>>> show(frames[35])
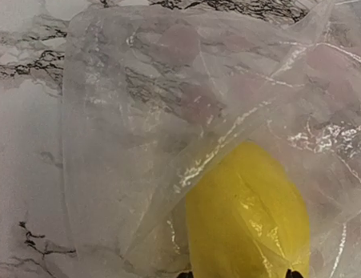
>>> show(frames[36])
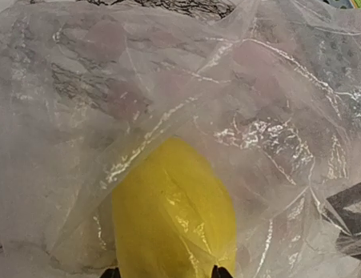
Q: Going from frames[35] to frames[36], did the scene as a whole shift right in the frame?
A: No
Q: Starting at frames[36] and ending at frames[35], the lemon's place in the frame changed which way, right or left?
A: Right
